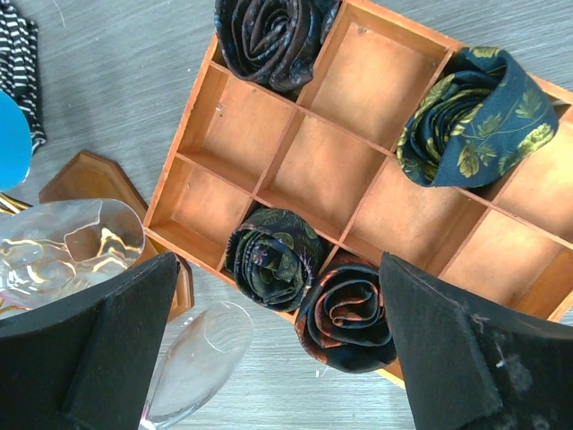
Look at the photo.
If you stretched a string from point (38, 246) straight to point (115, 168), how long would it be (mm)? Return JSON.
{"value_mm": 195}
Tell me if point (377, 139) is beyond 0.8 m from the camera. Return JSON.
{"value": false}
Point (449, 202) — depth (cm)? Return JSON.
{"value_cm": 31.0}
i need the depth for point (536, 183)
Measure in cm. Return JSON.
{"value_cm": 28.7}
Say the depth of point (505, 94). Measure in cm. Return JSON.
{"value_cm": 21.7}
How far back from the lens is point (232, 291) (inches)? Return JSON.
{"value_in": 15.3}
